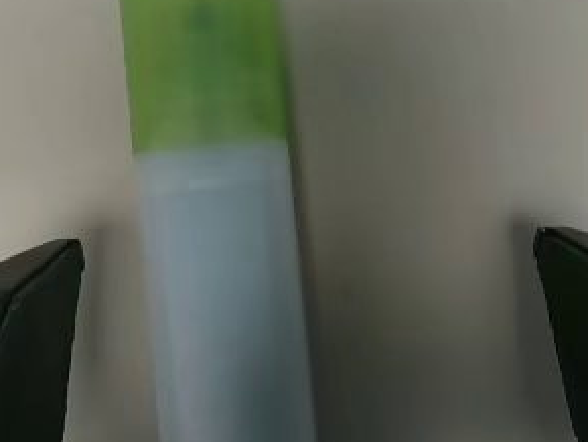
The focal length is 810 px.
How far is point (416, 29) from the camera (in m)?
0.132
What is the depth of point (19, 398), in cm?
9.5
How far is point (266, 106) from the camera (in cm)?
13.3
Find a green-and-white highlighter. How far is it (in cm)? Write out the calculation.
Position in the image: (219, 313)
Endpoints: (147, 265), (299, 252)
Apparent span = sqrt((299 - 147)^2 + (265 - 252)^2) = 153 px
Actual span ≈ 2.5 cm
Depth = focal length * actual span / apparent span = 810 * 2.5 / 153 = 13.2 cm
